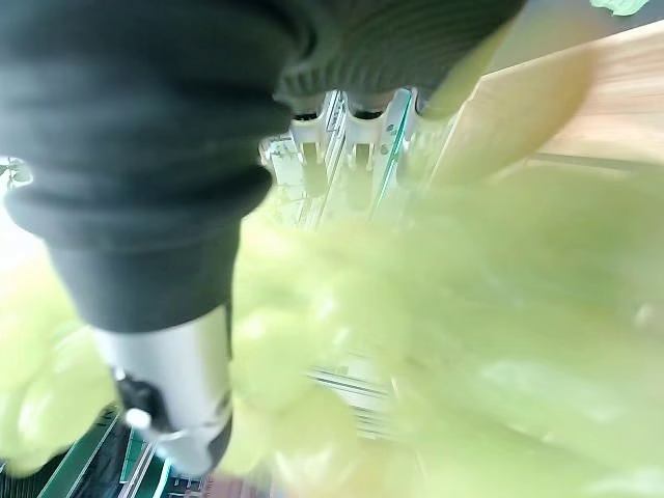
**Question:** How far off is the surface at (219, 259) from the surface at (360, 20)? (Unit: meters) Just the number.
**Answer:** 0.049

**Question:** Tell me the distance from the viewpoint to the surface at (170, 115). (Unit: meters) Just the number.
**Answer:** 0.045

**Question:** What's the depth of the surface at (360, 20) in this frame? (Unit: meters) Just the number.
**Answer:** 0.057

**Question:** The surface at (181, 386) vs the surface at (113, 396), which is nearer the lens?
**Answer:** surface at (181, 386)

